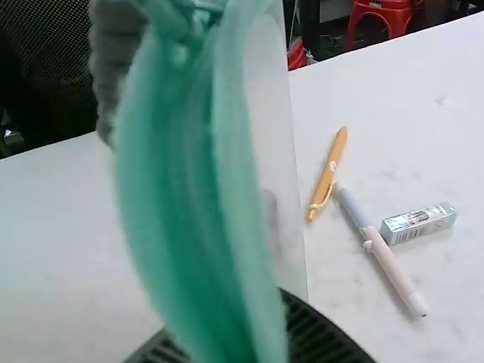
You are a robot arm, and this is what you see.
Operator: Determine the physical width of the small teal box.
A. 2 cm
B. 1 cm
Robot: A.
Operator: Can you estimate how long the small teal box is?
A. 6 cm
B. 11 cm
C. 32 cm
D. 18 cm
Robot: A.
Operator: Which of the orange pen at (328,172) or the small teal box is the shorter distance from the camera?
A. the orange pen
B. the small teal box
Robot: B.
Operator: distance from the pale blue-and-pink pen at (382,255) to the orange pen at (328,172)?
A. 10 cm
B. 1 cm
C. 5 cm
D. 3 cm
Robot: A.
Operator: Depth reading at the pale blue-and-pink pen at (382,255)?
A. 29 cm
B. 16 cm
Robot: A.
